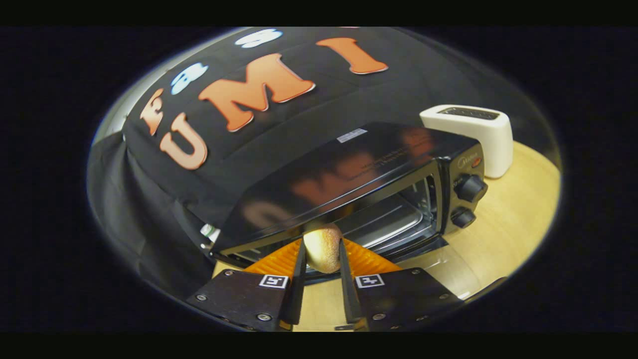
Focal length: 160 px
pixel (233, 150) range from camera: 507 millimeters.
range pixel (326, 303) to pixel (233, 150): 576 millimeters.
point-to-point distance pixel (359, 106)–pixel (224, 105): 448 millimeters.
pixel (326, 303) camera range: 199 millimeters.
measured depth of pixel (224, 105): 401 millimeters.
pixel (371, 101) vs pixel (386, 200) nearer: Pixel (386, 200).
